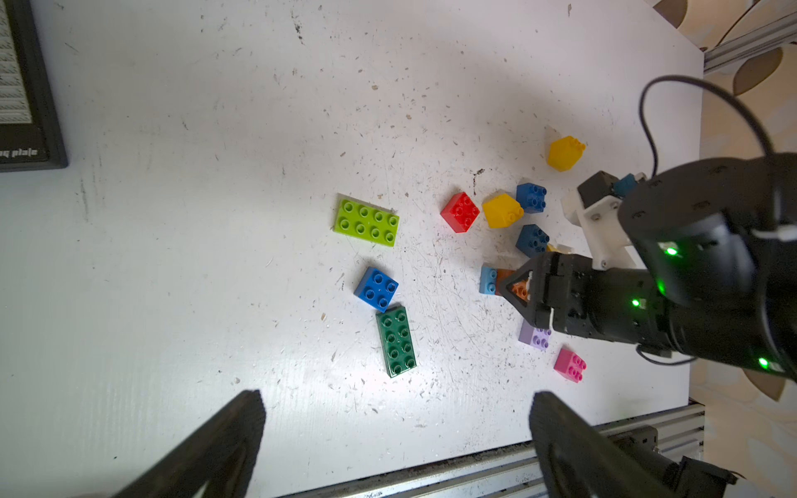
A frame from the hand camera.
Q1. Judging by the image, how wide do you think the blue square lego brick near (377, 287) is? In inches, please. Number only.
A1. 1.4

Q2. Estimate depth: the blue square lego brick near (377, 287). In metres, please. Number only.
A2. 0.273

